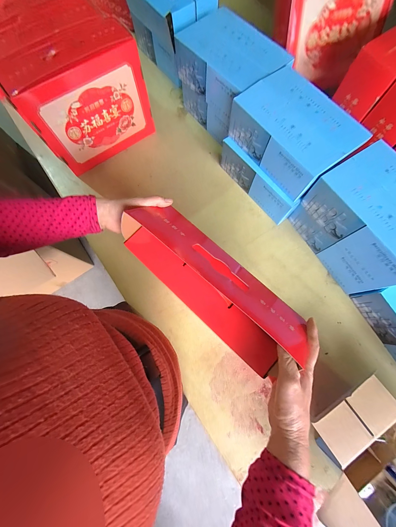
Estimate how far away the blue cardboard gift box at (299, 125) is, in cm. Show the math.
Edge pixels: (252, 85), (332, 167)
Physical size ~ 30.7 cm
Size in pixels = sqrt((332 - 252)**2 + (167 - 85)**2) = 115 px
Focal length ~ 210 px
Depth = focal length * physical size / size in pixels = 210 * 30.7 / 115 = 56.1 cm
